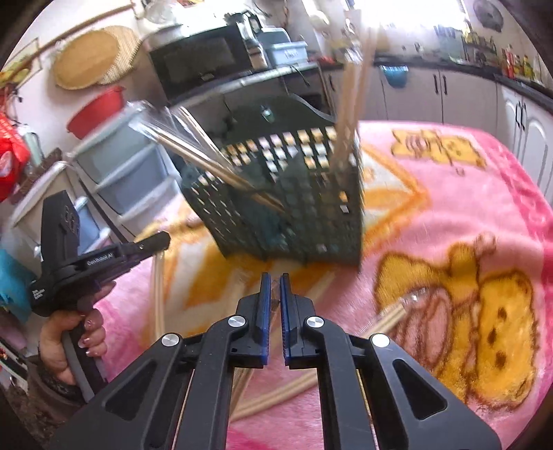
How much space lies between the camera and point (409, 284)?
0.160 metres

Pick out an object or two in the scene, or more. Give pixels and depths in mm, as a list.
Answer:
- microwave (200,65): 620 mm

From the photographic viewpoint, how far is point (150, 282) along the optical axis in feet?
0.911

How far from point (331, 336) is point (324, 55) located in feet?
6.560

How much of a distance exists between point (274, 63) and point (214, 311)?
1316mm

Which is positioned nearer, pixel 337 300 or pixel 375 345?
pixel 375 345

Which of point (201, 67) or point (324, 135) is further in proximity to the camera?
point (201, 67)

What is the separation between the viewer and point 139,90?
2.383 ft

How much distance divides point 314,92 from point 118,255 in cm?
166.2

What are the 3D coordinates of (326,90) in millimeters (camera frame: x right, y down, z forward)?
(379, -996, 1283)

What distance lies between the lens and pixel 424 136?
1.146 ft

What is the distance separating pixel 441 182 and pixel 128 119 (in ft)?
2.864

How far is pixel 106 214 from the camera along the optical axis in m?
0.639

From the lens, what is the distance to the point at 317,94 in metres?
1.329

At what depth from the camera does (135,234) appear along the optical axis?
0.740 metres

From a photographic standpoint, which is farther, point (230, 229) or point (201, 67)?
point (201, 67)

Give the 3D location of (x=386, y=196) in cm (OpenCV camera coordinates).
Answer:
(14.9, -4.1, 25.4)

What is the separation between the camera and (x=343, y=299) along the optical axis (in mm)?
176
